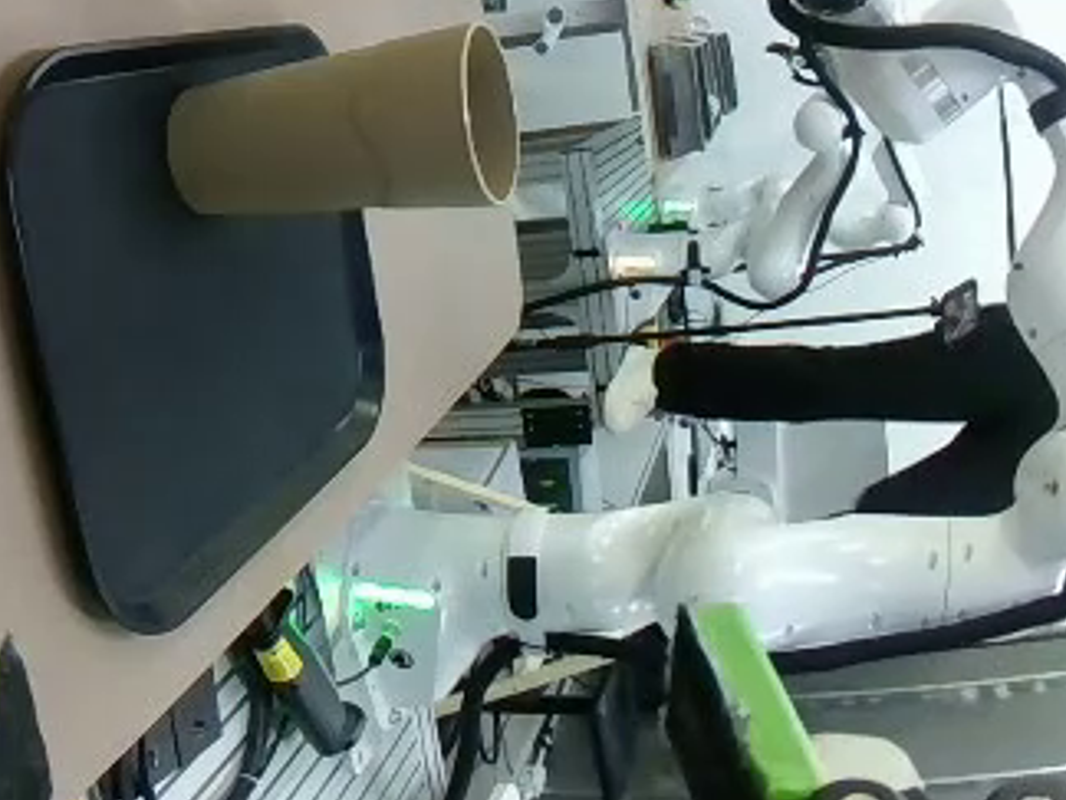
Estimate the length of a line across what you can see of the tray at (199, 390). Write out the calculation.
True size ~ 26.5 cm
Edge pixels: (149, 40), (241, 568)
Size in pixels = sqrt((241 - 149)**2 + (568 - 40)**2) = 536 px
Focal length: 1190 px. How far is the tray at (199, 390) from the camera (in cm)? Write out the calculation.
Distance = focal length * true size / size in pixels = 1190 * 26.5 / 536 = 58.8 cm
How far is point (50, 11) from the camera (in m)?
0.501
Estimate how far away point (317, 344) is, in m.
0.720
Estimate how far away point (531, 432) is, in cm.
263.5
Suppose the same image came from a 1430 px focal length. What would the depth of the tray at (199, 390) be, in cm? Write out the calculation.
Distance = focal length * true size / size in pixels = 1430 * 26.5 / 536 = 70.7 cm
